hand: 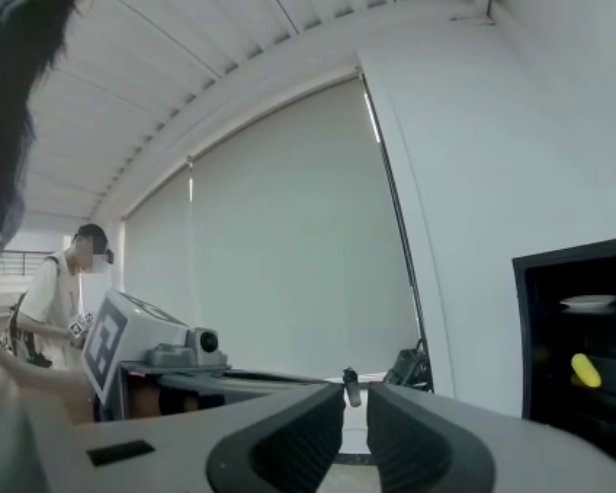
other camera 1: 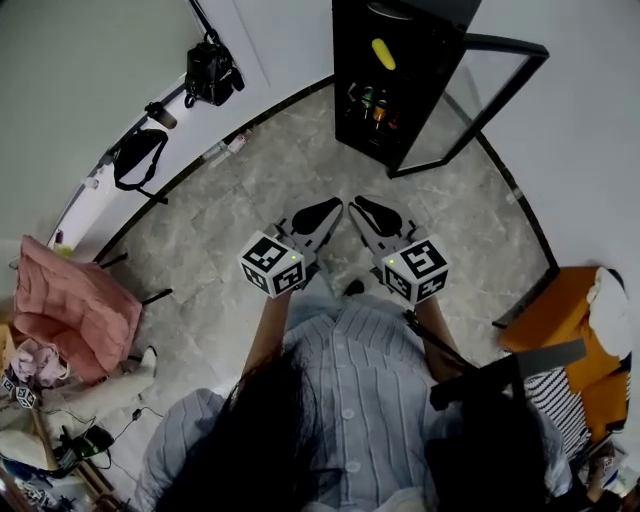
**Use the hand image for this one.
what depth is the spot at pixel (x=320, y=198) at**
Its depth is about 4.8 ft.

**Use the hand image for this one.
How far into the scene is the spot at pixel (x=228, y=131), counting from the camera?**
It's about 6.3 ft away.

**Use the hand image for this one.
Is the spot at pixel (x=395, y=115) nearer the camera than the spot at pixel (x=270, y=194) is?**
yes

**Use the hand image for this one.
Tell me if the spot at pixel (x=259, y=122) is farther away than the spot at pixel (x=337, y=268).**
yes

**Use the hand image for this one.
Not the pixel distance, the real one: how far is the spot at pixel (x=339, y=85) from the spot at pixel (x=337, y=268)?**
Looks like 4.5 ft.

